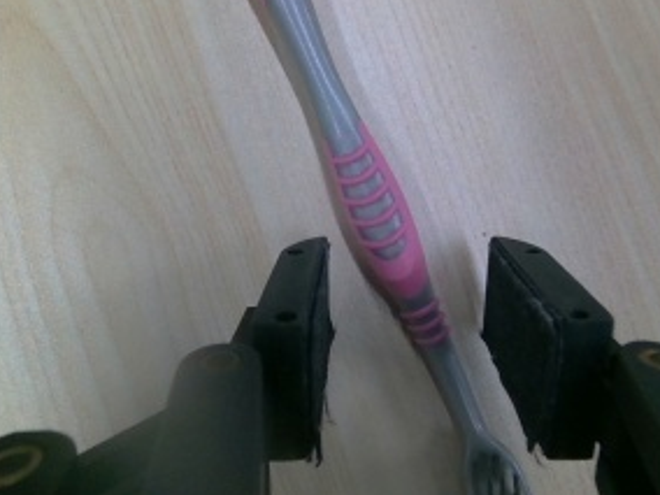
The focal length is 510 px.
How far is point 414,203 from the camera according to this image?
11.9 cm

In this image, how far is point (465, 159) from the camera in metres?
0.119

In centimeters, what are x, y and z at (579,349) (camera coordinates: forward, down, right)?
(6.8, 1.4, 3.5)

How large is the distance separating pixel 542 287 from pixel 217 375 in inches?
1.94

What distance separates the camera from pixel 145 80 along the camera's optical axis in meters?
0.119

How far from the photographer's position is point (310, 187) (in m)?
0.119

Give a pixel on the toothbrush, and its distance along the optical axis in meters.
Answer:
[372, 203], 0.117 meters

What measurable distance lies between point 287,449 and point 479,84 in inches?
3.64

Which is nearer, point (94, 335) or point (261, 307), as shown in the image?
point (261, 307)

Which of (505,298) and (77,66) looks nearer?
(505,298)

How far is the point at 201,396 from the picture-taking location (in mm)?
63

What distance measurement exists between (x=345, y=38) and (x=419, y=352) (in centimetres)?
7.6

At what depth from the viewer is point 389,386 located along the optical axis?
118 millimetres

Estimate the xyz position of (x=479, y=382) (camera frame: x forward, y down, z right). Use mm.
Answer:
(118, 32, 36)

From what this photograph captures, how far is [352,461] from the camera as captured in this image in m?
0.118

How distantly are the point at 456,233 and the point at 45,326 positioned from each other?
0.097 m

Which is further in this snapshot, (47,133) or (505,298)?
(47,133)

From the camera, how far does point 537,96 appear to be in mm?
120
